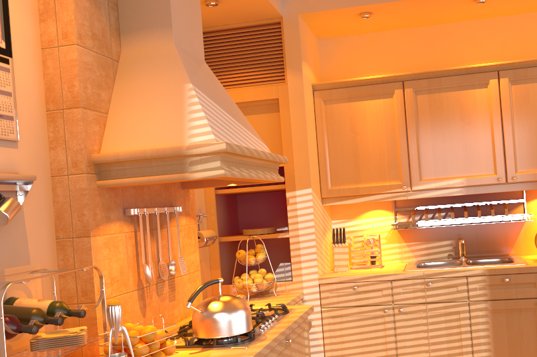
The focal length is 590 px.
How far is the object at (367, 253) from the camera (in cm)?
402.6
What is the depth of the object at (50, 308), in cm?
196.6
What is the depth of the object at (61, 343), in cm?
202.2
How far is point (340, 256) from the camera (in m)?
3.861
